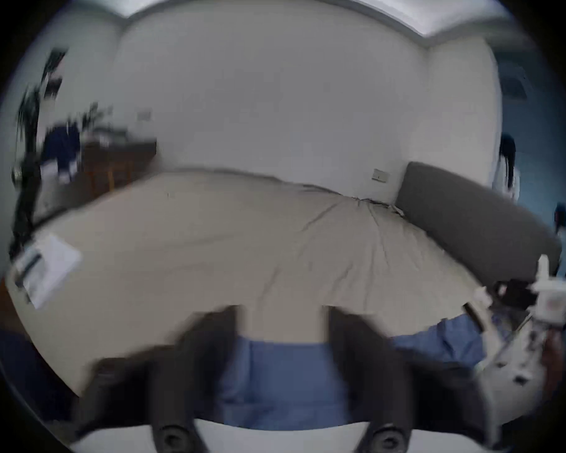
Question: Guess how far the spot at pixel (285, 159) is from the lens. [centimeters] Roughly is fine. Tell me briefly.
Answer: In this image, the depth of the spot at pixel (285, 159) is roughly 133cm.

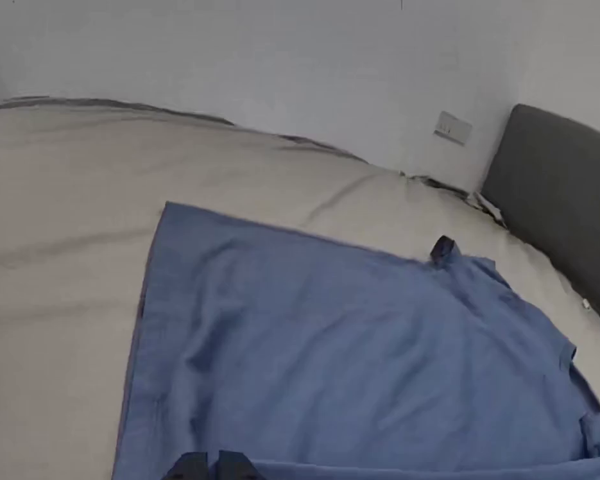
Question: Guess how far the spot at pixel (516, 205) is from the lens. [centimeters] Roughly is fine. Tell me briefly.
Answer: In this image, the depth of the spot at pixel (516, 205) is roughly 134cm.

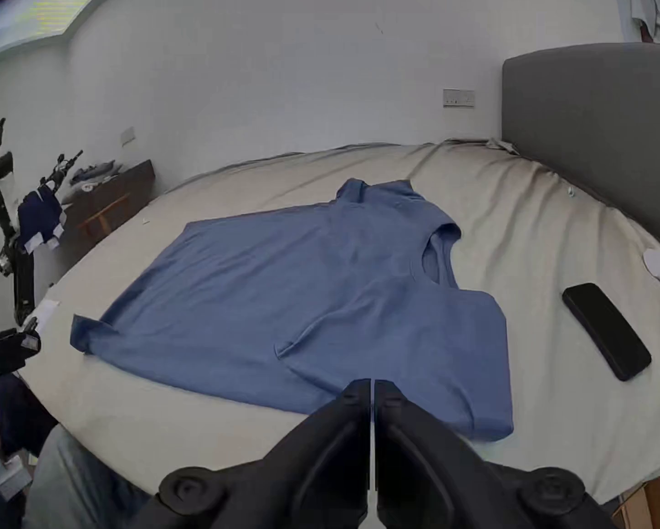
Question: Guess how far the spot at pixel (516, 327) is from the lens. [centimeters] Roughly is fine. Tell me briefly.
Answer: In this image, the depth of the spot at pixel (516, 327) is roughly 23cm.

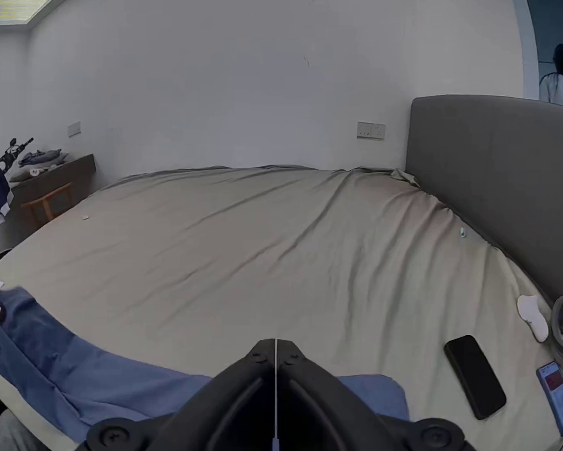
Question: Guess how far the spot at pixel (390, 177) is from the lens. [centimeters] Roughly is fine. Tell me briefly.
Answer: In this image, the depth of the spot at pixel (390, 177) is roughly 126cm.

